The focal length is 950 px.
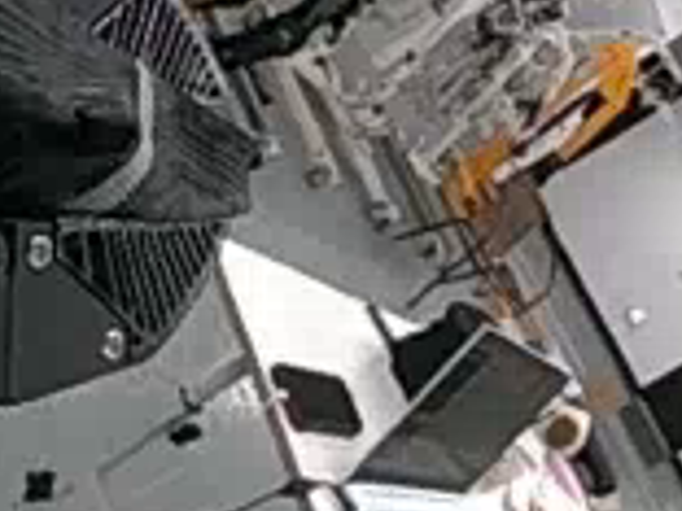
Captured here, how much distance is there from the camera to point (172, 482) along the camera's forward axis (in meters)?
2.21

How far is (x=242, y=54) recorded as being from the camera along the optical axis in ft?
11.16

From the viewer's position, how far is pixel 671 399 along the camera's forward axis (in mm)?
8078

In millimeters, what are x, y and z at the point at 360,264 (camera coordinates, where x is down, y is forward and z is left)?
(31, 4030, -95)

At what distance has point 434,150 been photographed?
18.588ft

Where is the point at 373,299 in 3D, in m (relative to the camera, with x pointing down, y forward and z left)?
(0.174, 3.972, -0.147)

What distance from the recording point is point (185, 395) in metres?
1.24

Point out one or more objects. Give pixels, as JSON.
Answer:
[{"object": "dark packet", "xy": [32, 128]}]

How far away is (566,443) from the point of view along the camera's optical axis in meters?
1.97

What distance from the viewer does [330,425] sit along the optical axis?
3.680 feet

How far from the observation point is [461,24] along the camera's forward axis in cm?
489.1
